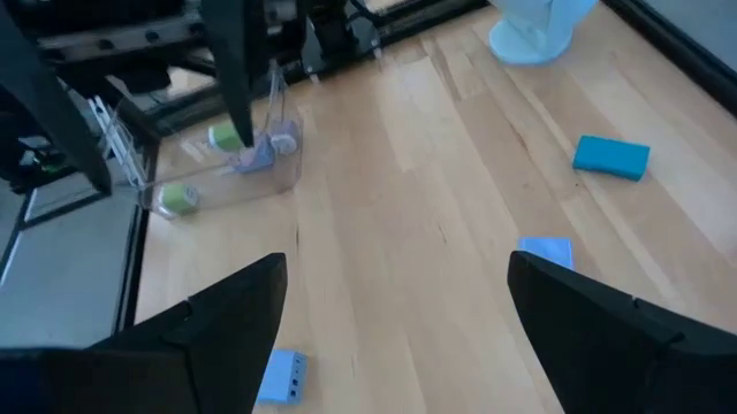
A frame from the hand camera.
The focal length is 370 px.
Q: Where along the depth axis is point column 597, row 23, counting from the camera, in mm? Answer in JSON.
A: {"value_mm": 490}
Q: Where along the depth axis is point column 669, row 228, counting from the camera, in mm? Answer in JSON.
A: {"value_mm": 340}
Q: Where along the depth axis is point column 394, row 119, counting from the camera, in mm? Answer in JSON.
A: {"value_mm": 511}
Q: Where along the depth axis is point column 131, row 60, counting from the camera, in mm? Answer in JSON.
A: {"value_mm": 189}
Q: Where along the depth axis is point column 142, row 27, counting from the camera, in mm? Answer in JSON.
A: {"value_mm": 175}
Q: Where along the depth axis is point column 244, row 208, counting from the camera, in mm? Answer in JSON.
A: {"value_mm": 506}
